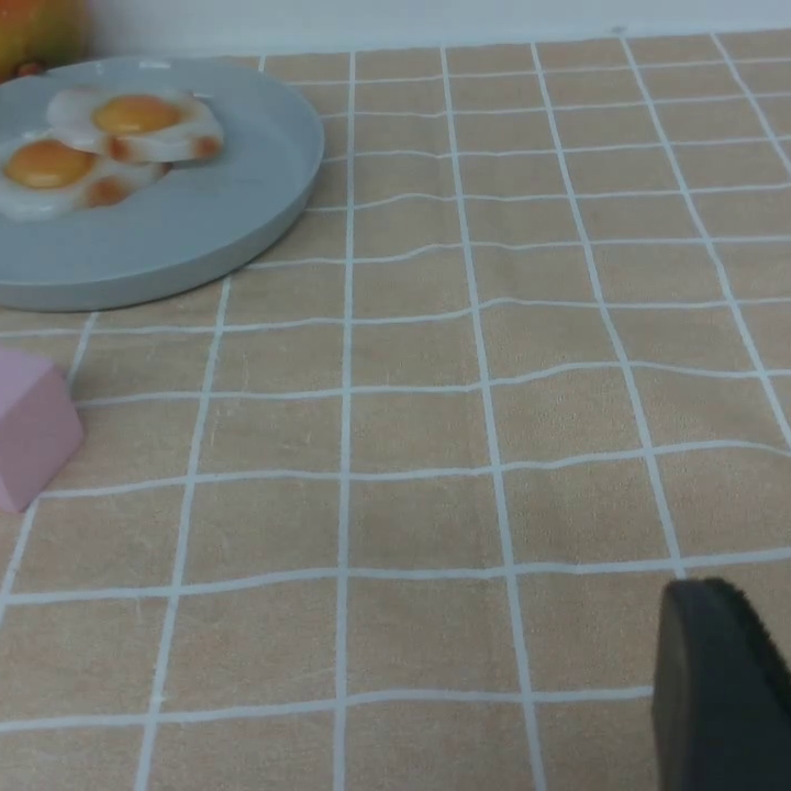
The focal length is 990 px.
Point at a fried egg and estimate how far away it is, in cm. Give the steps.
Pixel: (138, 127)
Edge pixels: (47, 120), (222, 129)
Size in pixels = sqrt((222 - 47)^2 + (129 - 120)^2) = 175 px
Actual size: about 8.0 cm
Distance from the camera = focal length * actual size / size in pixels = 990 * 8.0 / 175 = 45.3 cm
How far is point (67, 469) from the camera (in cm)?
31.8
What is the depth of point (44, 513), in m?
0.305
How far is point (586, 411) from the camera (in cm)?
32.6
